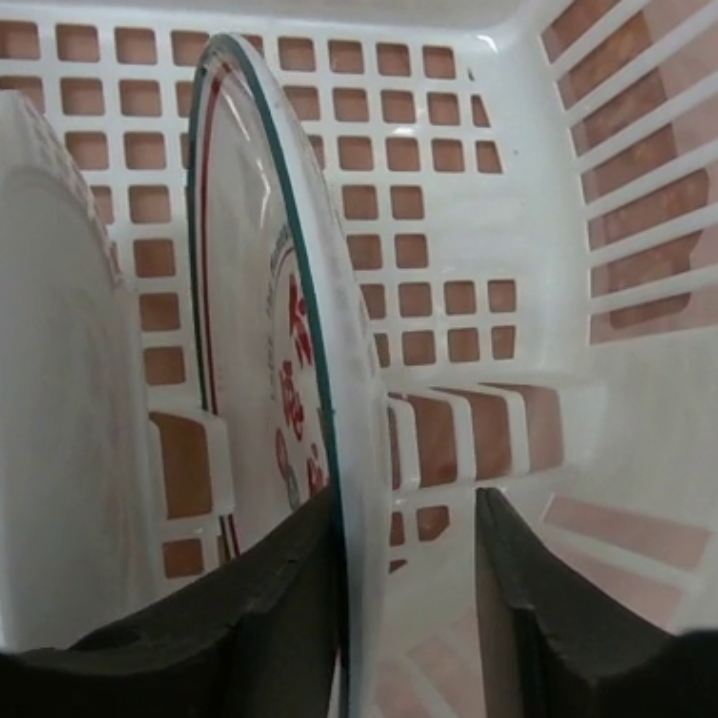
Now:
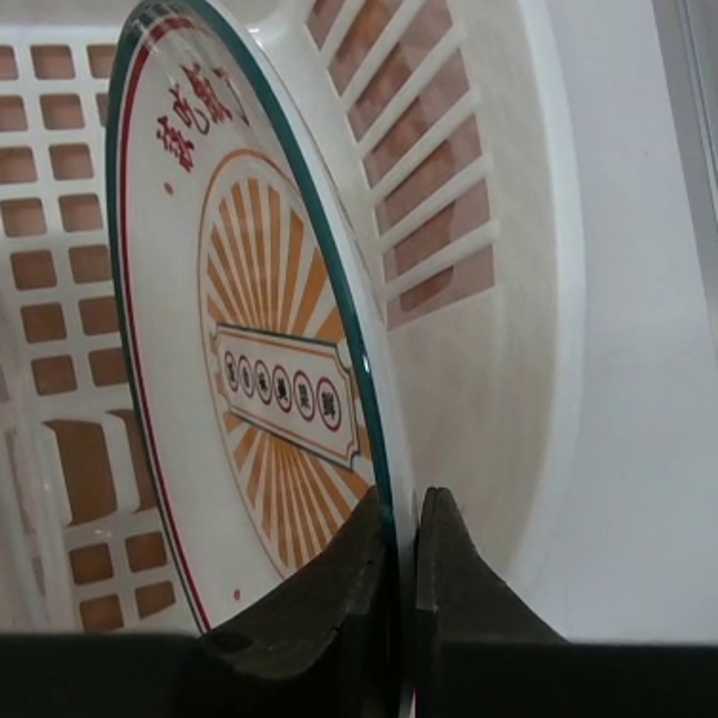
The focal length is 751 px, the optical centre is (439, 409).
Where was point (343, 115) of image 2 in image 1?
[565, 127]
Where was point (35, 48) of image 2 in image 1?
[282, 39]
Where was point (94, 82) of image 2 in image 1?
[332, 77]
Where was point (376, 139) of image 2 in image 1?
[604, 157]
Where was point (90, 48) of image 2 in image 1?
[331, 43]
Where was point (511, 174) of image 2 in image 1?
out of view
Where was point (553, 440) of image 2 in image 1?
out of view
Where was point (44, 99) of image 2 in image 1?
[285, 90]
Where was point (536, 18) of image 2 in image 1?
out of view
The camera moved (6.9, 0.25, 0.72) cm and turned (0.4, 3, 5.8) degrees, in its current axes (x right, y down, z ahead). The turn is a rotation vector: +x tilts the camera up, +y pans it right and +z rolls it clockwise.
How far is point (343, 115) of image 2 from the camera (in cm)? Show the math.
Same point in image 1: (565, 127)
Lens distortion: small
Corrected for the turn = (565, 127) rotated by (-0.4, -3, -5.8) degrees = (496, 126)
Disparity in x = 496 - 343 = 153 px
Pixels from centre = 496 - 439 = 57 px
Depth = (focal length × move right - pixels from centre × move ahead) / disparity = (751 × 6.9 - 57 × 0.72) / 153 = (5181.9 - 41.04) / 153 = 5140.86 / 153 = 33.6 cm
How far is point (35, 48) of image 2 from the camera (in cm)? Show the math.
Same point in image 1: (282, 39)
Lens distortion: small
Corrected for the turn = (282, 39) rotated by (-0.4, -3, -5.8) degrees = (204, 60)
Disparity in x = 204 - 35 = 169 px
Pixels from centre = 204 - 439 = -235 px
Depth = (focal length × move right - pixels from centre × move ahead) / disparity = (751 × 6.9 - (-235) × 0.72) / 169 = (5181.9 - (-169.2)) / 169 = 5351.1 / 169 = 31.7 cm
